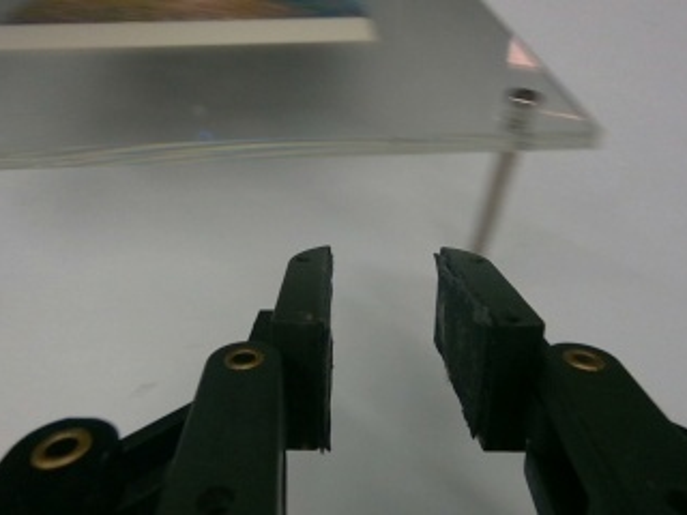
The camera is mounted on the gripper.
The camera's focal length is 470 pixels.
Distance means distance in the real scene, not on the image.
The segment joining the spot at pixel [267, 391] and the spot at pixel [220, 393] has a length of 7 millimetres.
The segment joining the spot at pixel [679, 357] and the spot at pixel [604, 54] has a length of 179 millimetres.
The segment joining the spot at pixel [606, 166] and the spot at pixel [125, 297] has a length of 200 millimetres.
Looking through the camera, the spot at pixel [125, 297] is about 159 millimetres away.
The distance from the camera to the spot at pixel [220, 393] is 65 millimetres.
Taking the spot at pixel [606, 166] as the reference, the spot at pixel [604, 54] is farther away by 52 millimetres.
